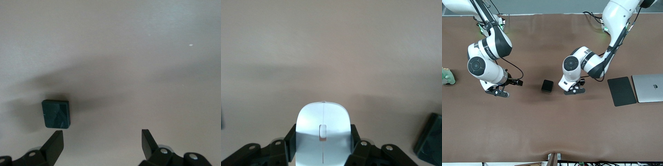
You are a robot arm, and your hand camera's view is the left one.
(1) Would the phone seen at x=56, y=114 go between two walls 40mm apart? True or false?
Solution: false
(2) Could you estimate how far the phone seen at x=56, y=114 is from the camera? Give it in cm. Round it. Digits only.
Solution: 37
